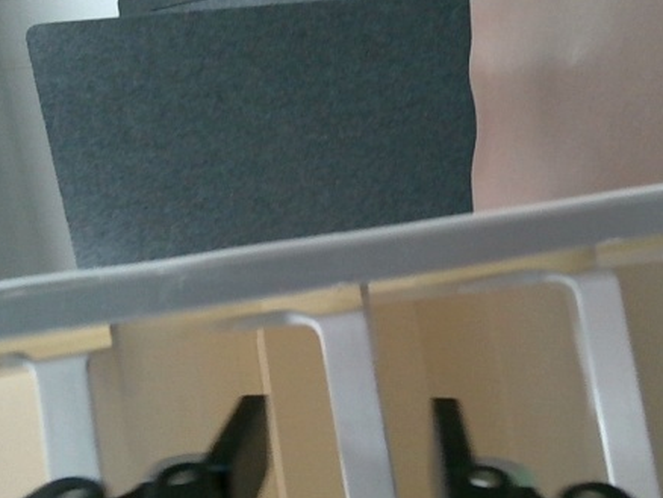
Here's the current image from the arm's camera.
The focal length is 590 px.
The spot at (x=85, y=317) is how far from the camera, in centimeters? Around 13.6 centimeters
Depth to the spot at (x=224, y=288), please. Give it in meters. Around 0.136 meters
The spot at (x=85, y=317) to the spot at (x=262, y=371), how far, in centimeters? Around 4.7 centimeters
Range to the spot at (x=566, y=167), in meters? Around 0.362 meters
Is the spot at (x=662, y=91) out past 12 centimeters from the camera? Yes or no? Yes
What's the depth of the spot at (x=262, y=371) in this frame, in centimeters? Around 16.1 centimeters
